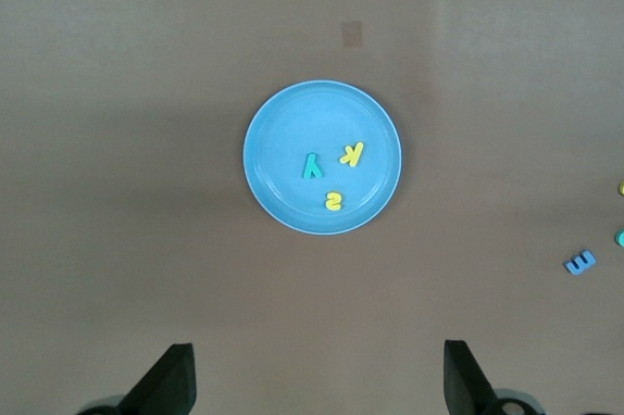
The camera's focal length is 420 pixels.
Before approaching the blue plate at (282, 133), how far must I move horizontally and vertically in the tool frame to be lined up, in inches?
left by 2.9 in, up by 4.0 in

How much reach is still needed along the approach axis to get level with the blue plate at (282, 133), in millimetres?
383 mm

